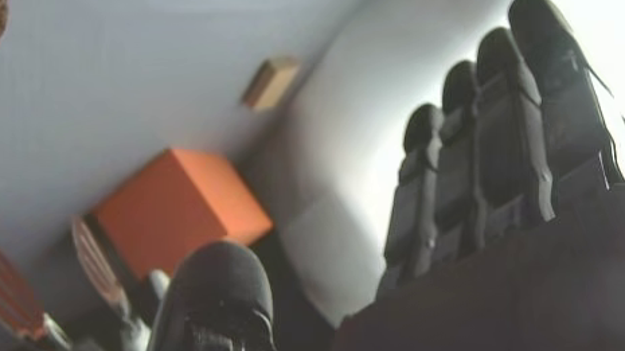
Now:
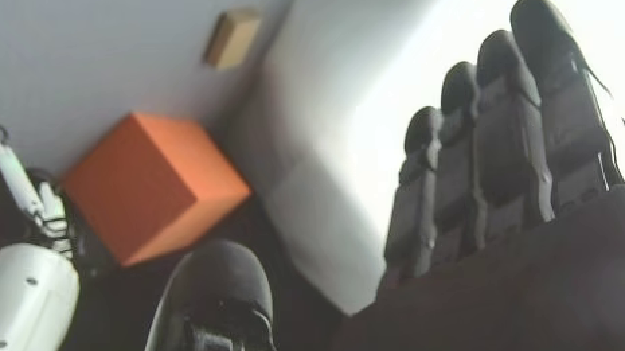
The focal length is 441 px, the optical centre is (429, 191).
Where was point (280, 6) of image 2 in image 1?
[315, 54]
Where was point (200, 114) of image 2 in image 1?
[231, 152]
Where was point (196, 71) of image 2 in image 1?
[234, 112]
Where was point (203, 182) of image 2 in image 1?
[229, 211]
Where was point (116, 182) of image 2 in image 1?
[149, 212]
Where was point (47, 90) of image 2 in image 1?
[103, 127]
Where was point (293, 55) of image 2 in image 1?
[322, 99]
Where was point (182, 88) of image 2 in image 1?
[218, 126]
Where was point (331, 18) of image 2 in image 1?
[361, 67]
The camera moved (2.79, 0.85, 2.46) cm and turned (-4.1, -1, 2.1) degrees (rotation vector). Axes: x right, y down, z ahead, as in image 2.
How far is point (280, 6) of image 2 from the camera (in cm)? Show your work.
In image 1: (315, 54)
Lens distortion: small
With the camera's turn undone = (315, 54) rotated by (4.1, 1, -2.1) degrees = (315, 24)
Disparity in x = 315 − 280 = 35 px
Pixels from centre = 315 − 429 = -114 px
Depth = (focal length × move right − pixels from centre × move ahead) / disparity = (441 × 2.79 − (-114) × 2.46) / 35 = (1230.39 − (-280.44)) / 35 = 1510.83 / 35 = 43.2 cm
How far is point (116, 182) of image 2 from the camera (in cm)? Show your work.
In image 1: (149, 212)
Lens distortion: small
With the camera's turn undone = (149, 212) rotated by (4.1, 1, -2.1) degrees = (161, 190)
Disparity in x = 161 − 116 = 45 px
Pixels from centre = 161 − 429 = -268 px
Depth = (focal length × move right − pixels from centre × move ahead) / disparity = (441 × 2.79 − (-268) × 2.46) / 45 = (1230.39 − (-659.28)) / 45 = 1889.67 / 45 = 42.0 cm
